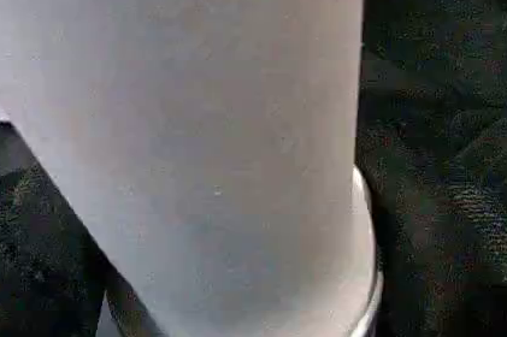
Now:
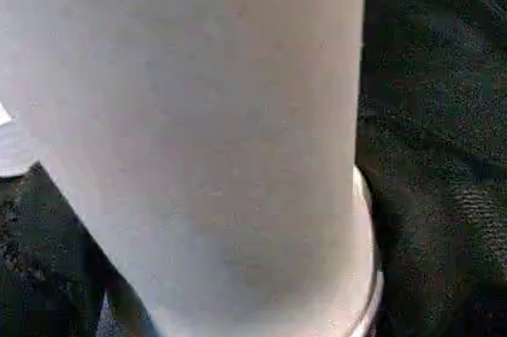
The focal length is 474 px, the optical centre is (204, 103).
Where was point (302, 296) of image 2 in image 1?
moved
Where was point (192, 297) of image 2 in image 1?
moved
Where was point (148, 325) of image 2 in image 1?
on the gripper
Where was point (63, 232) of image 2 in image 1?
on the gripper
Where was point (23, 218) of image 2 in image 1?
on the gripper
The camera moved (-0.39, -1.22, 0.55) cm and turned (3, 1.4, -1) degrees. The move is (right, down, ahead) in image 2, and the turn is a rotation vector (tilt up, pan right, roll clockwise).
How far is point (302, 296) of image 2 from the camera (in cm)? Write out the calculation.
Same point in image 1: it moved, so can't triangulate
Depth by eye ≈ 7.3 cm
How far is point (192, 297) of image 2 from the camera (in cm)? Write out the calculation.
Same point in image 1: it moved, so can't triangulate
Depth by eye ≈ 7.1 cm
